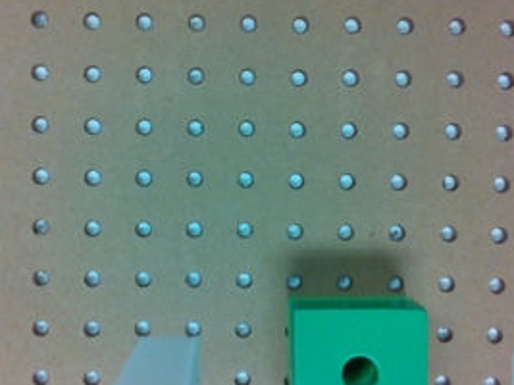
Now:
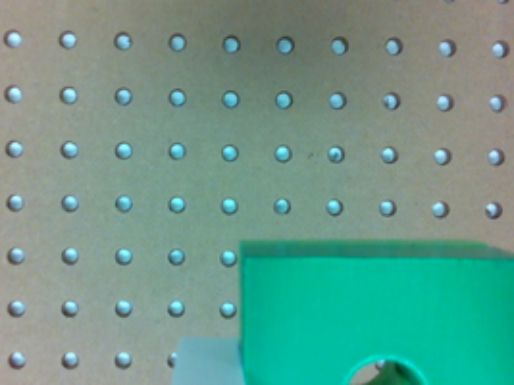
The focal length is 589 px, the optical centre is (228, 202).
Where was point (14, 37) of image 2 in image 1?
[93, 124]
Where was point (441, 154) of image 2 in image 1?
[498, 233]
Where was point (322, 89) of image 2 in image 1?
[383, 171]
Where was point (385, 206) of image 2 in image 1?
[444, 282]
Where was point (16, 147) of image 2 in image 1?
[93, 226]
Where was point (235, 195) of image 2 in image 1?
[300, 272]
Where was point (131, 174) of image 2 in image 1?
[202, 251]
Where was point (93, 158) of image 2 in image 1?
[166, 237]
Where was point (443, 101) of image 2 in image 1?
[499, 182]
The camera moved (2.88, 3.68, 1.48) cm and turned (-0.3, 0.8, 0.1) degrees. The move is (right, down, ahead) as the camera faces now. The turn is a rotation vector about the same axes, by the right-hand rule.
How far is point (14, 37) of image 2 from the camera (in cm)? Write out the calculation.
Match in image 1: (93, 124)
Lens distortion: small
Without the rotation = (93, 124) rotated by (0.3, -0.8, -0.1) degrees = (84, 121)
Disparity in y = 121 − 37 = 84 px
Pixels from centre = 121 − 202 = -81 px
Depth = (focal length × move down − pixels from centre × move ahead) / disparity = (589 × 3.68 − (-81) × 1.48) / 84 = (2167.52 − (-119.88)) / 84 = 2287.4 / 84 = 27.2 cm
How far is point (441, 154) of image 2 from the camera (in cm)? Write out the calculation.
Match in image 1: (498, 233)
Lens distortion: small
Without the rotation = (498, 233) rotated by (0.3, -0.8, -0.1) degrees = (488, 229)
Disparity in y = 229 − 154 = 75 px
Pixels from centre = 229 − 202 = 27 px
Depth = (focal length × move down − pixels from centre × move ahead) / disparity = (589 × 3.68 − 27 × 1.48) / 75 = (2167.52 − 39.96) / 75 = 2127.56 / 75 = 28.4 cm
